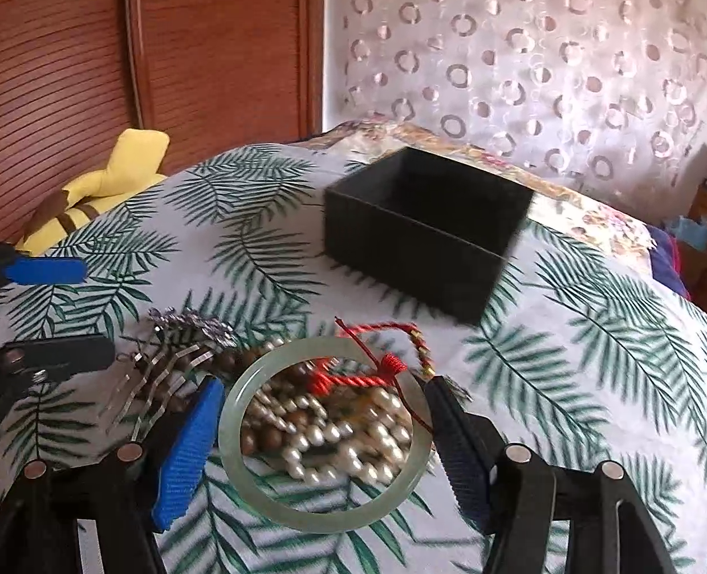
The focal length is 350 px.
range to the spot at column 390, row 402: 15.5 centimeters
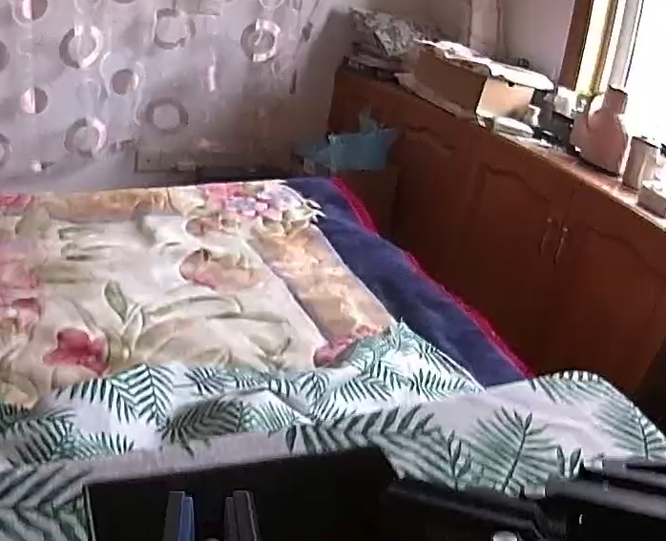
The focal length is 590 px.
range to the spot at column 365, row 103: 208.3 centimeters
